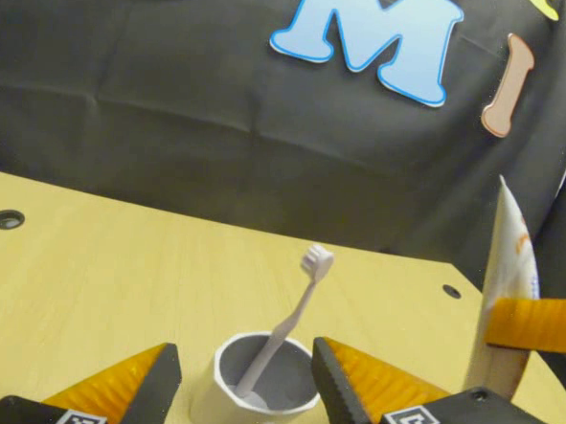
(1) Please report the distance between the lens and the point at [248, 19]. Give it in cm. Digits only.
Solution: 44.3
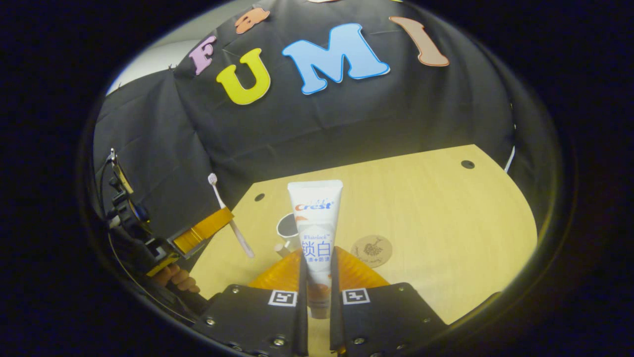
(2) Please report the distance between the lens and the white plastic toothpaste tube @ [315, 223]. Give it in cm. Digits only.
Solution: 11.1
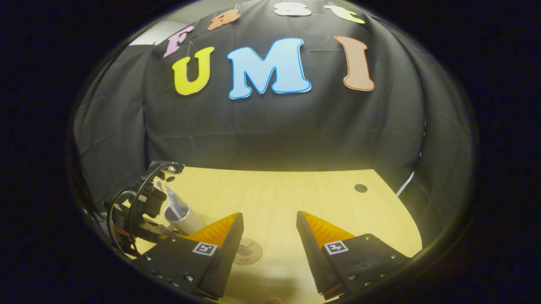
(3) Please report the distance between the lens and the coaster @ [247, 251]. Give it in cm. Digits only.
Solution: 25.5
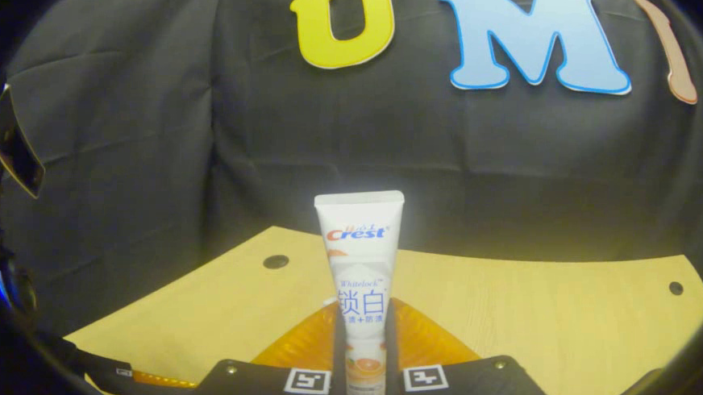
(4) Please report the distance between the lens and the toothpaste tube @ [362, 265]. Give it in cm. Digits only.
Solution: 11.1
